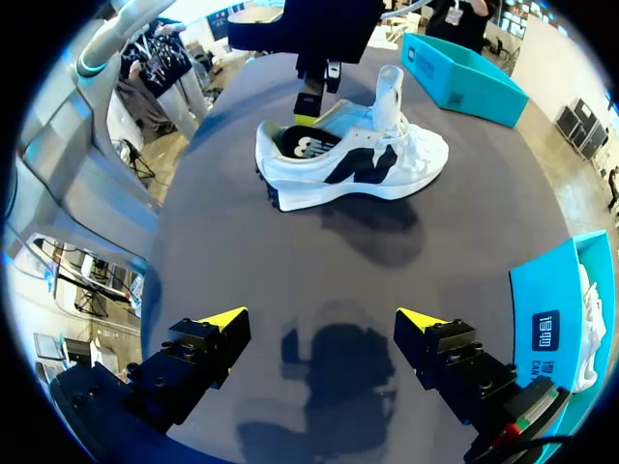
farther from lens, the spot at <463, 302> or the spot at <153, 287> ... the spot at <153, 287>
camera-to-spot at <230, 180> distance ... 33 centimetres
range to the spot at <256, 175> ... 33 centimetres
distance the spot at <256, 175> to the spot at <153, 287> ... 28 centimetres
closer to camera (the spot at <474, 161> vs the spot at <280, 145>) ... the spot at <280, 145>
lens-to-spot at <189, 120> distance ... 119 centimetres
